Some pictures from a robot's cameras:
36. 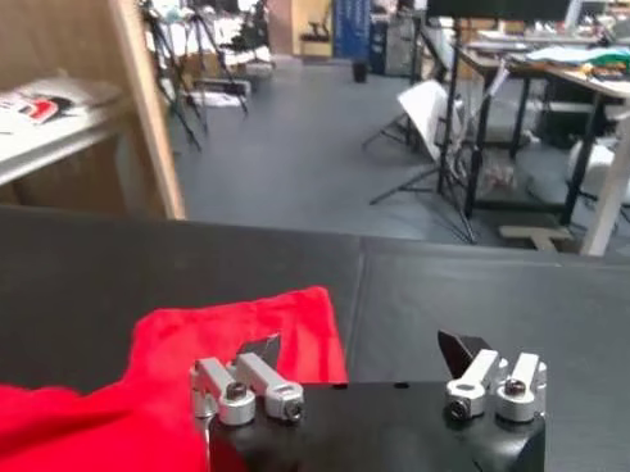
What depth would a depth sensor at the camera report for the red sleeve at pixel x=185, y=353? 29 centimetres
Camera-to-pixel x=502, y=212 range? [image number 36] 223 centimetres
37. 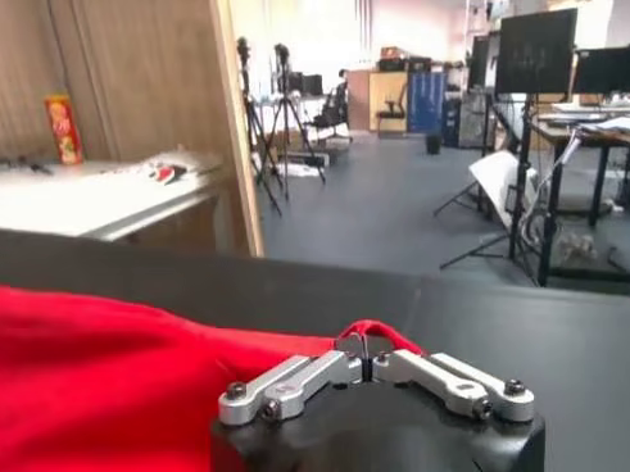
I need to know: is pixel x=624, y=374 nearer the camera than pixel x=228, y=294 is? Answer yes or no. yes
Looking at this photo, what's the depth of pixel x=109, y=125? 152 centimetres
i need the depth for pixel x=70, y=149 139 centimetres
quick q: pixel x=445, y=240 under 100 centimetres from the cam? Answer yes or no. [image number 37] no
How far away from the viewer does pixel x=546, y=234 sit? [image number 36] 201 centimetres
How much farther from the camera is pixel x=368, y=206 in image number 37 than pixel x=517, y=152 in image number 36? 54 centimetres
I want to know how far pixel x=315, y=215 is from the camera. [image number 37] 348 centimetres
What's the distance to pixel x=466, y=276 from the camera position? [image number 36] 36 centimetres
